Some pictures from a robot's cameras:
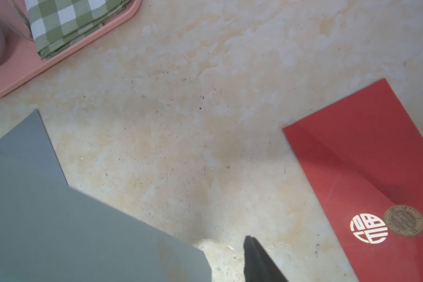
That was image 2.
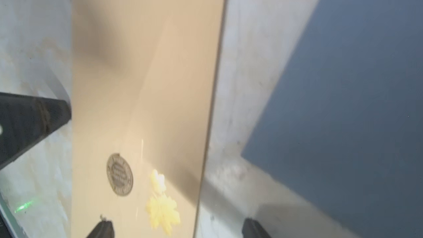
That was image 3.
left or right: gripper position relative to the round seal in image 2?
left
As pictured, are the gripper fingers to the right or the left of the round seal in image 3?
right
